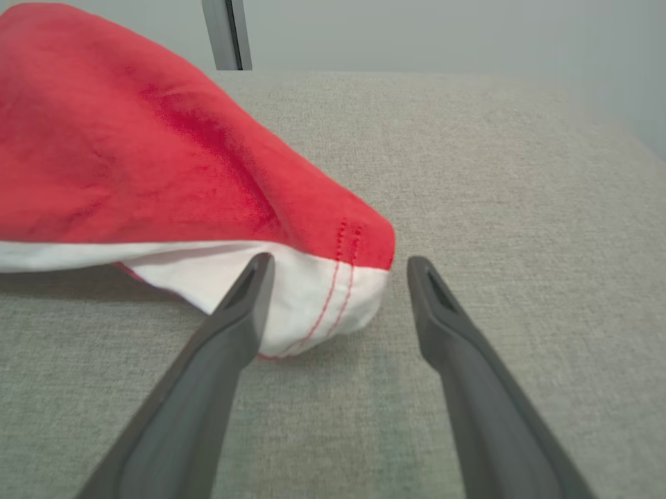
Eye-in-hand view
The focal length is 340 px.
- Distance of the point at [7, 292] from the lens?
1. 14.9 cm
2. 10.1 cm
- 1
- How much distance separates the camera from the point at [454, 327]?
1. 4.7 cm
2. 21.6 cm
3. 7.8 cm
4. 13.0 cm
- 3
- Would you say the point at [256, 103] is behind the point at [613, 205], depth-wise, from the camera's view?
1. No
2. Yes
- 2
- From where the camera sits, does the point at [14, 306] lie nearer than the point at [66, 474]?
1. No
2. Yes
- 1
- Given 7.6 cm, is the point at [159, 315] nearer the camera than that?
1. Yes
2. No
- 2
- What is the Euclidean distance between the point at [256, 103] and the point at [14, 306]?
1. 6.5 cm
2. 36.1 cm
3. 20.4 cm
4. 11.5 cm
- 3
